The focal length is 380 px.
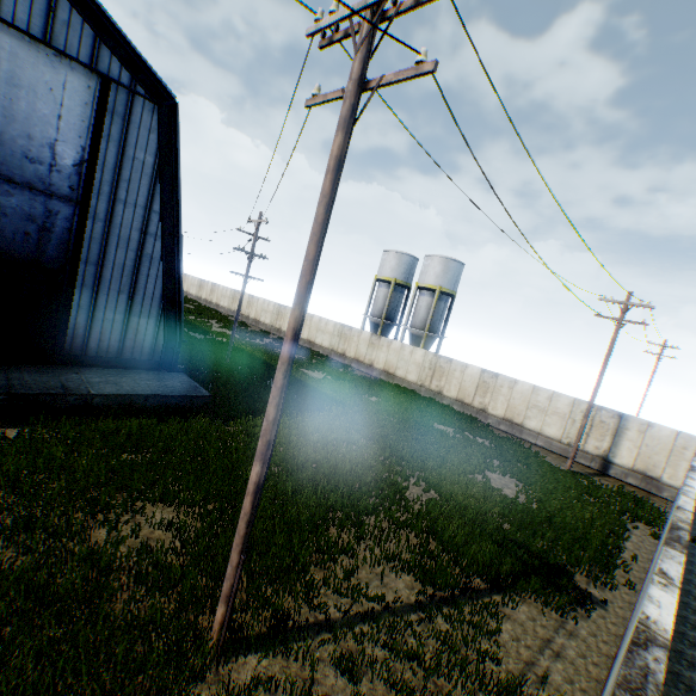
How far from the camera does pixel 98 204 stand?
1410 centimetres

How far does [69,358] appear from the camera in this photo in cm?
1468

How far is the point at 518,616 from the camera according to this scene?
28.2 ft

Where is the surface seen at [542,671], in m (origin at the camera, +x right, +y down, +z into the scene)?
(3.67, 6.12, 7.29)

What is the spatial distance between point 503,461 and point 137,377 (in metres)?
17.4

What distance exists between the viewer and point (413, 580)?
8802 mm

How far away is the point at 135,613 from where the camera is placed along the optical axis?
5.78 metres

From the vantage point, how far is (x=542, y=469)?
19464 millimetres

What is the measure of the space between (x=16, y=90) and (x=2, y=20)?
177 centimetres

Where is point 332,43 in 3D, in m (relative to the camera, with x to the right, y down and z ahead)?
(-0.24, -4.44, 5.62)

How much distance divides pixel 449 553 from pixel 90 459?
30.4ft

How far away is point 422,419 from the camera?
22.6 m

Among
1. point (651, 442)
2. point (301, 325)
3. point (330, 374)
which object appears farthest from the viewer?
point (330, 374)

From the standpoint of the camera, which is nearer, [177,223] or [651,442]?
[177,223]

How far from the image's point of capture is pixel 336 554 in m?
8.58

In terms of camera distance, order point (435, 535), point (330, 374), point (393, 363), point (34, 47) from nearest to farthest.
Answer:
point (435, 535)
point (34, 47)
point (330, 374)
point (393, 363)

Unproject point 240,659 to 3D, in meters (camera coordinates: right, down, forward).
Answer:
(-1.68, 4.84, 5.84)

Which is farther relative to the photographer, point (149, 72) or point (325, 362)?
point (325, 362)

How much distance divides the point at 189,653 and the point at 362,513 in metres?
5.42

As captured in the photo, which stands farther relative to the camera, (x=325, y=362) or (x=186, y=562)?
(x=325, y=362)

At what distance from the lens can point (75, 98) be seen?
12.9m

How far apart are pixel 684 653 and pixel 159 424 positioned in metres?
15.6

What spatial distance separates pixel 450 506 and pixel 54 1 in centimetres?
2059
